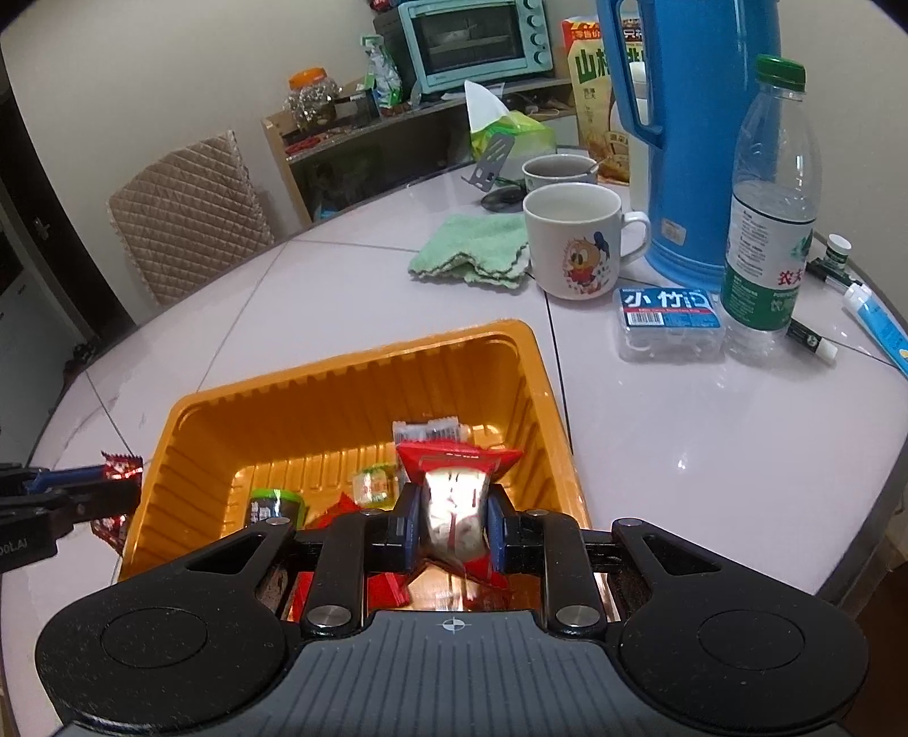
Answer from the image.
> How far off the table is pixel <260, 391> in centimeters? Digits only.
6.4
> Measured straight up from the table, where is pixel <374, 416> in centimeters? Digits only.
2.7
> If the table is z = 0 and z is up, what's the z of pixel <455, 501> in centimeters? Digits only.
12.2
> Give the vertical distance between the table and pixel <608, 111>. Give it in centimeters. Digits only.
11.3
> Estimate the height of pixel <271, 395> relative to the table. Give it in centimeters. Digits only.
6.0
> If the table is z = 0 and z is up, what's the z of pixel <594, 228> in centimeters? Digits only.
8.0
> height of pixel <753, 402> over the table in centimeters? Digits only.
0.0
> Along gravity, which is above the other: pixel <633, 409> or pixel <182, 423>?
pixel <182, 423>
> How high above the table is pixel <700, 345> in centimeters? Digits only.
1.6
